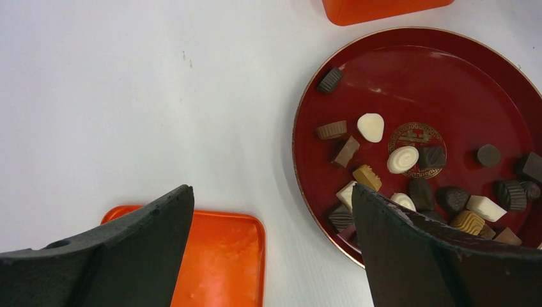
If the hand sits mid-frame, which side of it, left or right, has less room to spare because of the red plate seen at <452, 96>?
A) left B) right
B) right
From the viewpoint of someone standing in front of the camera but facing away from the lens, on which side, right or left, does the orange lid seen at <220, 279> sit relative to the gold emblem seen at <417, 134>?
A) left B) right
A) left
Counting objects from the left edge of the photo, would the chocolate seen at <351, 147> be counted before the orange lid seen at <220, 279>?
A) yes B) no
B) no
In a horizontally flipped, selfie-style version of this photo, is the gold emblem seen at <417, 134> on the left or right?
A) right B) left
B) left
